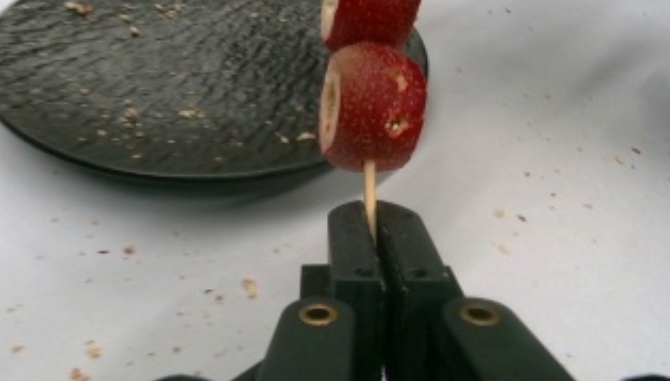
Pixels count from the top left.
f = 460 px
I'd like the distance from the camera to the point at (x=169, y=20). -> 25.9 centimeters.
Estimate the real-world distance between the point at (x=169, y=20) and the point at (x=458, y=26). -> 18.5 centimeters.
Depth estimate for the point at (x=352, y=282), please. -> 7.7 centimeters.
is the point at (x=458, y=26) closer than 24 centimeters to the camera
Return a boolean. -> False
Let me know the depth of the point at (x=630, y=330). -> 16.2 centimeters.
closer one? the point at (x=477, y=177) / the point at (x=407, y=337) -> The point at (x=407, y=337).
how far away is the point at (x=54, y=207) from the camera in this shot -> 17.1 centimeters.
